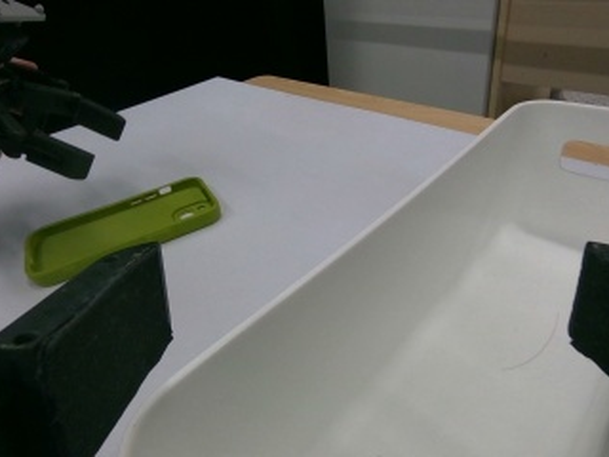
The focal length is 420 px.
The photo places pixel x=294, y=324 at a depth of 15 cm.
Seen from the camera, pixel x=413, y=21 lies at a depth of 147 cm.
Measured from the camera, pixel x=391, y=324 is 20 cm away.
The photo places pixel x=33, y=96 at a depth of 35 cm.
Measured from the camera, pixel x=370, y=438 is 19 cm away.
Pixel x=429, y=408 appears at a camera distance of 19 cm.
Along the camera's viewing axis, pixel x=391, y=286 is 19 cm out.
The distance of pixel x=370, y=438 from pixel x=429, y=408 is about 3 cm.
